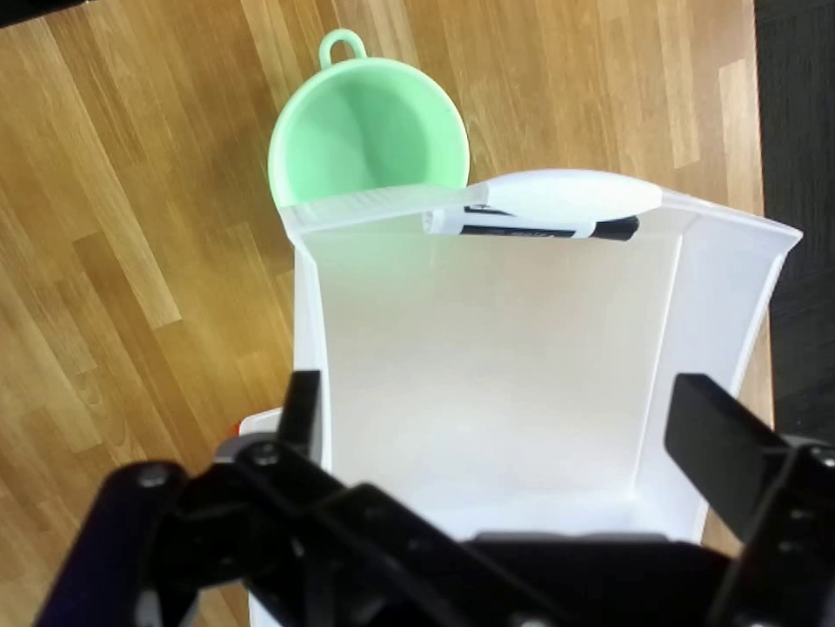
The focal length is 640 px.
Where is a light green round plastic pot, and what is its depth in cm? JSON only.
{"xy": [369, 133], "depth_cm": 52.6}
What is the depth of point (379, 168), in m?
0.54
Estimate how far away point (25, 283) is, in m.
0.51
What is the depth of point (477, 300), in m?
0.36
